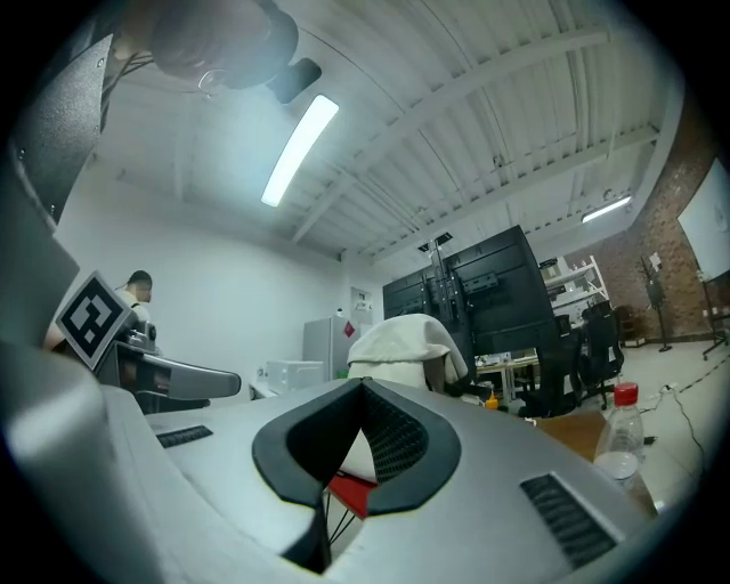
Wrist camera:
- Checking: how far is point (483, 189) from my camera right now in meters? Leave out the unit.
= 2.07
- Compared with point (375, 181), is point (516, 290) closer to the camera?
= yes
- Depth to point (480, 173), please. I need it in meters. Leave out the unit.
= 1.83
- Give me the range from the camera to point (311, 240). I need it in meters. Leave out the unit.
= 2.94
- Distance of point (445, 213) from the lens in meters? Leave out the unit.
= 2.58
- Where along the depth axis is point (345, 357), counting from the camera in meters? Leave out the unit.
= 1.99
- Give me the direct distance from point (311, 240) to point (375, 181). I need it in meters. Leave out the unit.
= 1.51
